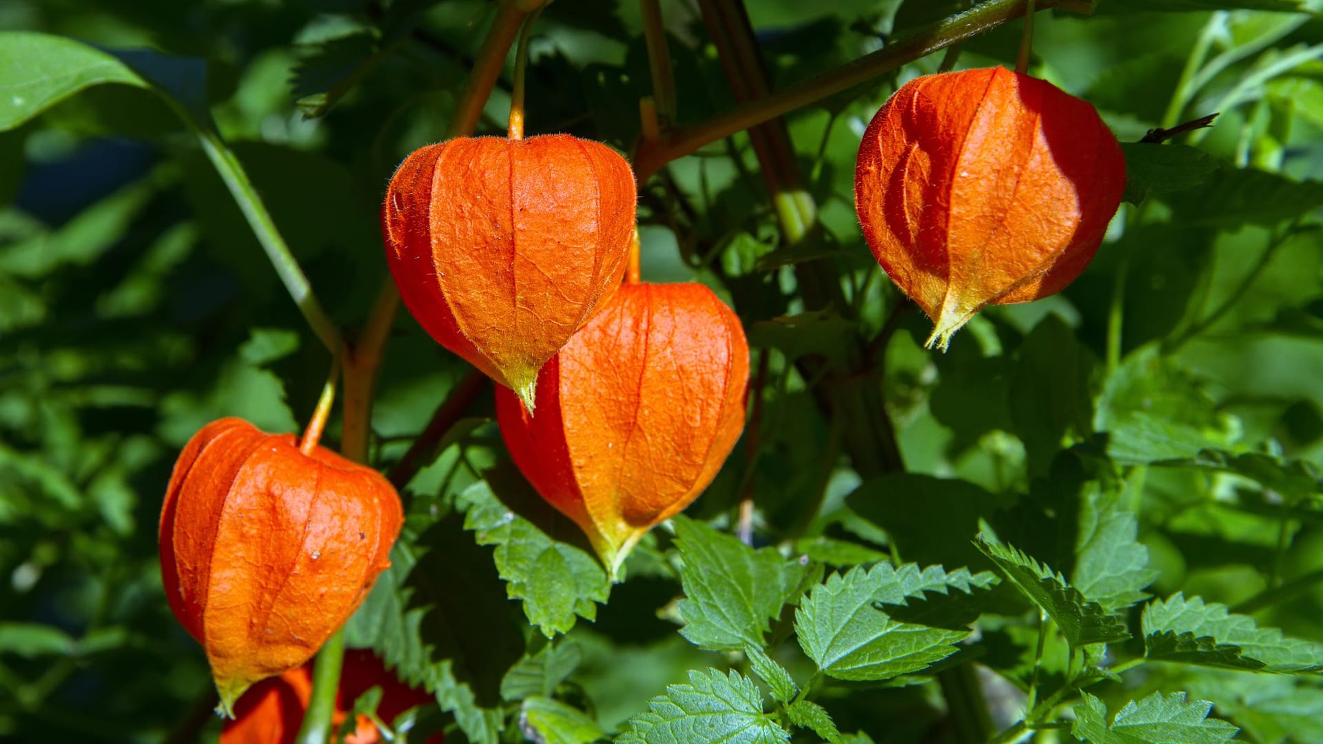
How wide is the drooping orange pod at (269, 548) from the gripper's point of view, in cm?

The width across the drooping orange pod at (269, 548) works out to 4.1 centimetres.

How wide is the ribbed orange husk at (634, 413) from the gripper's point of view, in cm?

The width across the ribbed orange husk at (634, 413) works out to 4.8 centimetres.

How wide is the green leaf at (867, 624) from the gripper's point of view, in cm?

The width across the green leaf at (867, 624) works out to 2.0 centimetres.

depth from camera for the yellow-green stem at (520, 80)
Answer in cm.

The yellow-green stem at (520, 80) lies at roughly 31.6 centimetres from the camera.

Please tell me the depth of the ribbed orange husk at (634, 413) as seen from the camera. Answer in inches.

The range from the camera to the ribbed orange husk at (634, 413) is 12.4 inches.

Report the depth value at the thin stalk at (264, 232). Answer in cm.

In this image, the depth of the thin stalk at (264, 232) is roughly 36.8 centimetres.

